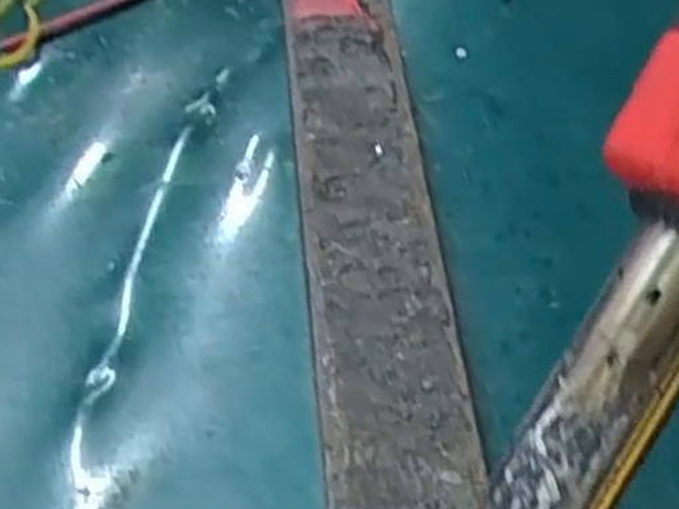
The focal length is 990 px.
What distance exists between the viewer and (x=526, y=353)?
232 mm

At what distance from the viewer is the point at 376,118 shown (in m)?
0.257

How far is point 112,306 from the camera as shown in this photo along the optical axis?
0.237m

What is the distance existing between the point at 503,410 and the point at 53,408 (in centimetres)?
9.9

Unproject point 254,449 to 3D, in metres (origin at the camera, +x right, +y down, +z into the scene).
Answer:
(-0.018, 0.042, 0.214)

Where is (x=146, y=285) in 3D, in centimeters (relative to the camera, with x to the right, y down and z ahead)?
(-4.7, 0.8, 24.2)

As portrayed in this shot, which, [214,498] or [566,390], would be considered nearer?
[566,390]

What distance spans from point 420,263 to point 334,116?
0.174 ft

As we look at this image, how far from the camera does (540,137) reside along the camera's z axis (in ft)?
0.914

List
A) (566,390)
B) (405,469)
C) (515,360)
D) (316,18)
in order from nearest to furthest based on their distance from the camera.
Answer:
1. (566,390)
2. (405,469)
3. (515,360)
4. (316,18)

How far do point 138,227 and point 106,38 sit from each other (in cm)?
8.1

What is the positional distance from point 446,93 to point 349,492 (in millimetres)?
145

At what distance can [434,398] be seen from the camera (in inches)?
7.86

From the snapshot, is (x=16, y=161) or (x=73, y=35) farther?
(x=73, y=35)

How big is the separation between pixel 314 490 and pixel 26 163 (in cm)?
12.4

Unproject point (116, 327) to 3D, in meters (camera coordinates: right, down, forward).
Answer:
(-0.052, 0.017, 0.233)

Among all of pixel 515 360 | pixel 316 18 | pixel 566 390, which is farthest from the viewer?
pixel 316 18

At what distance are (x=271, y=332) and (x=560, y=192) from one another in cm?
8.9

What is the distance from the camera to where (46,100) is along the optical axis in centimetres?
28.6

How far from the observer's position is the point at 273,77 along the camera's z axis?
29.7 cm

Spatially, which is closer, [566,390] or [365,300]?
[566,390]

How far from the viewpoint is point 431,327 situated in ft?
0.695

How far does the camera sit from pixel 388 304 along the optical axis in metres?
0.216
